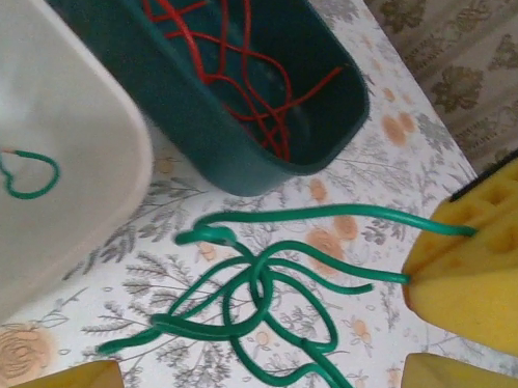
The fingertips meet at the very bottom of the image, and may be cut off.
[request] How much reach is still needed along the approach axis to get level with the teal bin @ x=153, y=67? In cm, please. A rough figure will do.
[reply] Around 18cm
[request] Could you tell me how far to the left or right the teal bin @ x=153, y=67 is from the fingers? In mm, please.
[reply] Left: 61mm
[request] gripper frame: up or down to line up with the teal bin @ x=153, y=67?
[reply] Up
